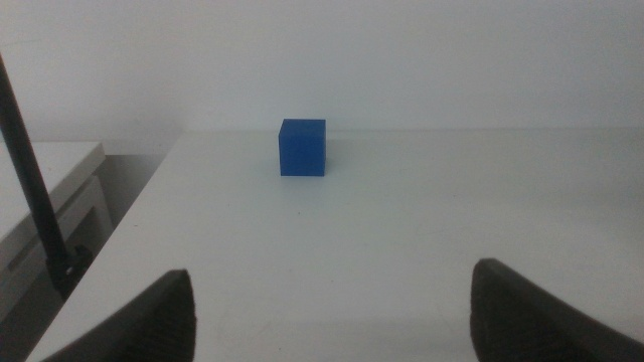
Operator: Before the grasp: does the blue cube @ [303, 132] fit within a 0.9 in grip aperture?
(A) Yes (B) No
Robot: B
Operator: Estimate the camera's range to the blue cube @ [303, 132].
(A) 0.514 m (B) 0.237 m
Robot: A
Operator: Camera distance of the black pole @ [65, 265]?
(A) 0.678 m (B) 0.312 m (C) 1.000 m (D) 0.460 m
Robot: D
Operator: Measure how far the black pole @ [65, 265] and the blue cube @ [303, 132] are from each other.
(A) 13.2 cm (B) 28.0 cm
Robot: B
